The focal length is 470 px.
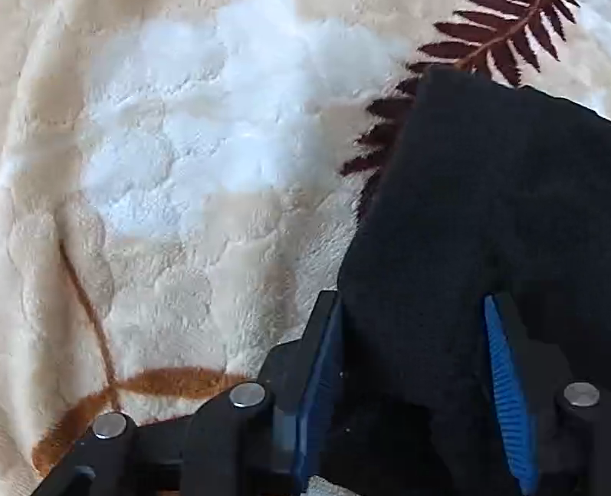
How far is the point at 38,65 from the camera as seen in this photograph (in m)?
0.134

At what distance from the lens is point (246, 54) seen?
0.155 metres

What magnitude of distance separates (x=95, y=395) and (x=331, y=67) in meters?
0.133

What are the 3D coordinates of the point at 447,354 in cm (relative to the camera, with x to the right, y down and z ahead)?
(3.5, 2.8, 11.4)

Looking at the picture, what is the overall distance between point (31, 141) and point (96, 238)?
0.039 metres

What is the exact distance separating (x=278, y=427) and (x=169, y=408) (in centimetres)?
5.8

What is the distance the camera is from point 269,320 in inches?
5.22

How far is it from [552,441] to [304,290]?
0.277 feet

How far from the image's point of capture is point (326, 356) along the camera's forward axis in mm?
100

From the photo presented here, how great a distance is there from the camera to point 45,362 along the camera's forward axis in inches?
4.69

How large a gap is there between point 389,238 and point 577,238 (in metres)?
0.070

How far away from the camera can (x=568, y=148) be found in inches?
5.61

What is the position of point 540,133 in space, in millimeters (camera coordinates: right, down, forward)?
(78, -38, 141)

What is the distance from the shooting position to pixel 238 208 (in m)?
0.139

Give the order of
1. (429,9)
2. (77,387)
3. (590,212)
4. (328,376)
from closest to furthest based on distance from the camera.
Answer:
(328,376) < (77,387) < (590,212) < (429,9)

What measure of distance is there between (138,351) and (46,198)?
52 mm

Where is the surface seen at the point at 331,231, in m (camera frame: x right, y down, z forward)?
(0.008, -0.005, 0.145)

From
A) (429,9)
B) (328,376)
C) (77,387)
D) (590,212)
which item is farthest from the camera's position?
(429,9)

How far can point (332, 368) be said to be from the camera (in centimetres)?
10.5

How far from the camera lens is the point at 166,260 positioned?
13.4cm

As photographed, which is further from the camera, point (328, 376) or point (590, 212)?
point (590, 212)

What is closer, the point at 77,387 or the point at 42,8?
the point at 77,387

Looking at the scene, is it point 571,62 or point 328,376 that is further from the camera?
point 571,62
